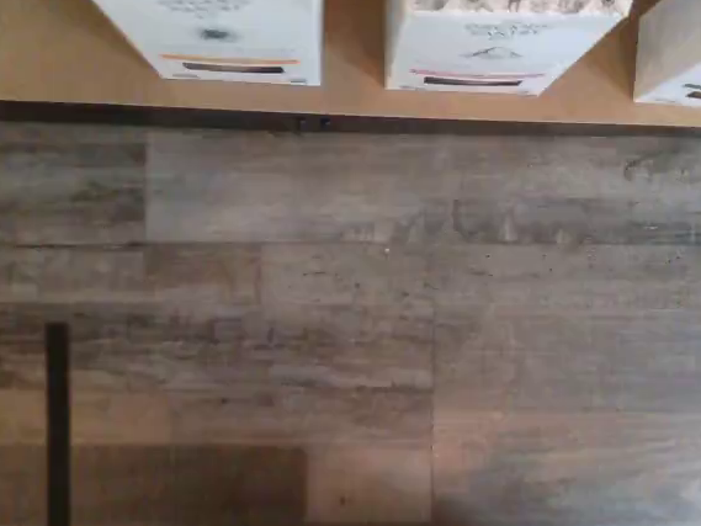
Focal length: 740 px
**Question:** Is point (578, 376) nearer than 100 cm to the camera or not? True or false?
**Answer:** True

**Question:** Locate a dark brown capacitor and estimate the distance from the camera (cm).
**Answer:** This image doesn't seem to have a dark brown capacitor in it.

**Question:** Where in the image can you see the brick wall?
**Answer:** I can't spot any brick wall.

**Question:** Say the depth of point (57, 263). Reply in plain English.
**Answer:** It's 63.9 cm away.

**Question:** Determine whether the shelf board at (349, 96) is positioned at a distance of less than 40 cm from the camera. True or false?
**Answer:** False

